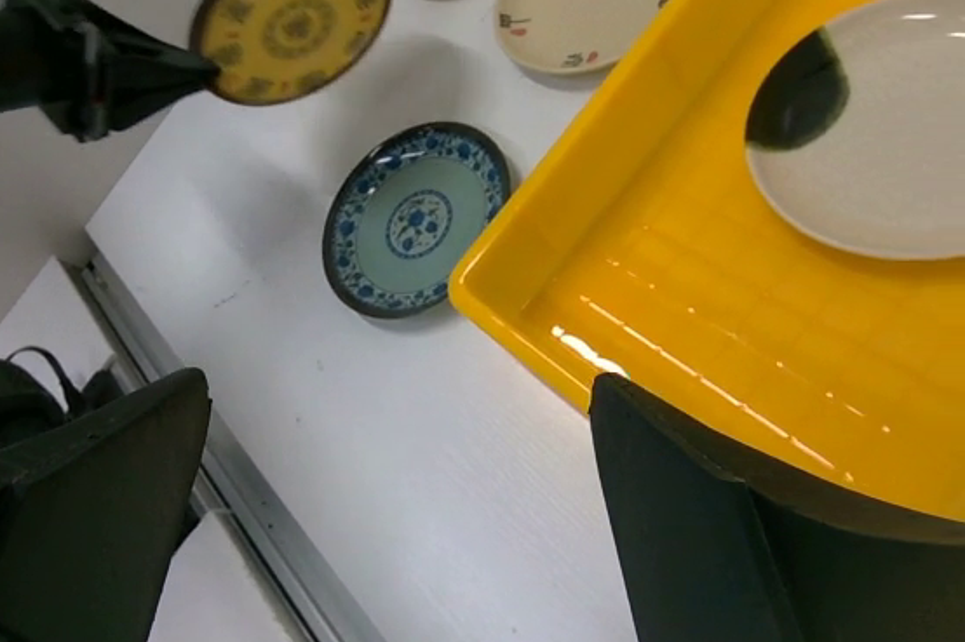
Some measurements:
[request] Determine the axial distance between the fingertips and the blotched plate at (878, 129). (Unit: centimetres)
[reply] 20.8
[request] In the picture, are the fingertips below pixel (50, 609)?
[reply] no
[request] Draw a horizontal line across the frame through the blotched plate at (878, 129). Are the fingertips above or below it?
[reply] below
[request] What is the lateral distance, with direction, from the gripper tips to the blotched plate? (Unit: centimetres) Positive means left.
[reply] -23.6
